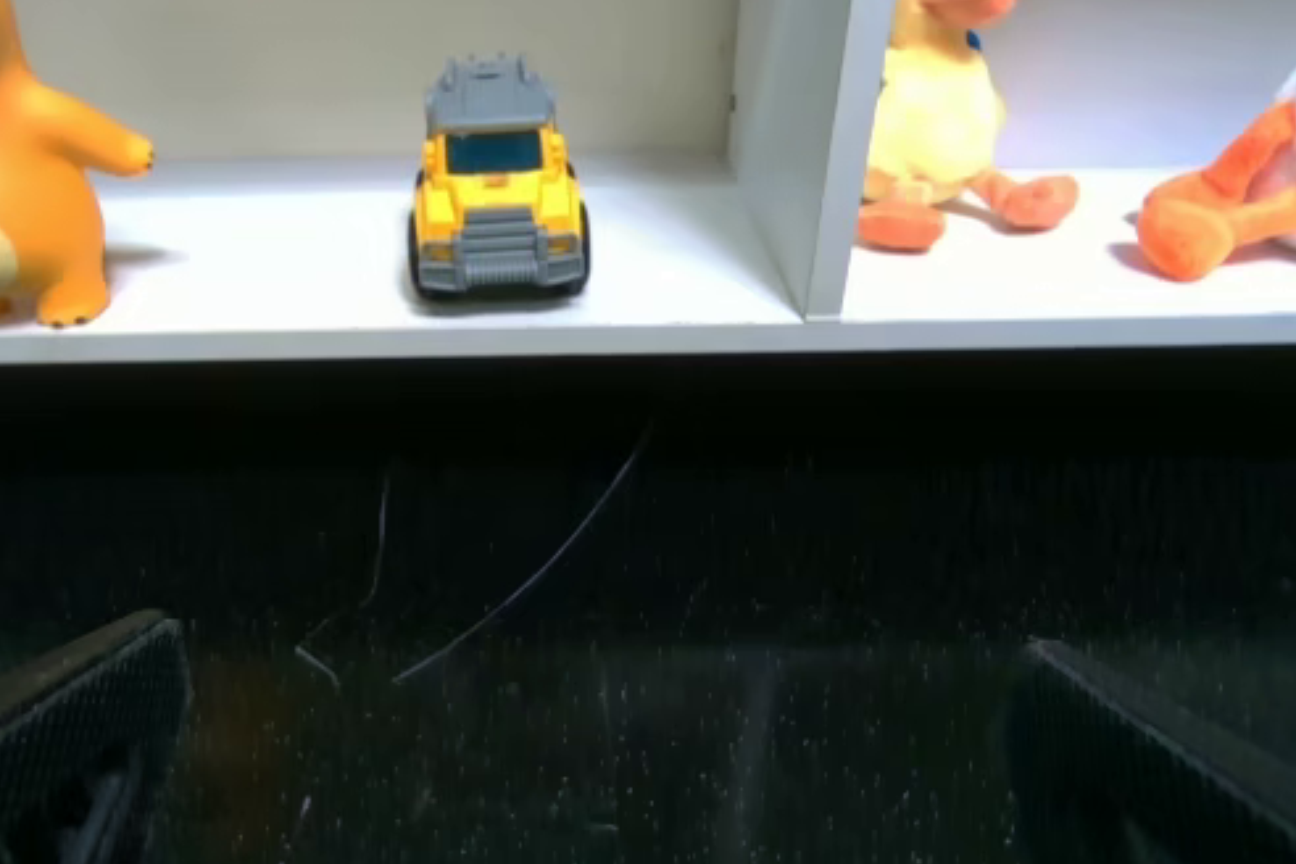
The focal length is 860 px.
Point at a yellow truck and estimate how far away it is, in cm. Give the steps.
Position in the image: (501, 235)
Endpoints: (418, 177), (576, 174)
Size in the image = sqrt((576 - 418)**2 + (177 - 174)**2) = 158 px
Physical size ~ 5.4 cm
Distance from the camera = focal length * physical size / size in the image = 860 * 5.4 / 158 = 29.4 cm
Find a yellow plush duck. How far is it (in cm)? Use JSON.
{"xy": [941, 114], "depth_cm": 33.4}
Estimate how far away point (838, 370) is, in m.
0.443
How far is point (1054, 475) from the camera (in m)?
0.368
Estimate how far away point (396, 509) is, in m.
0.365
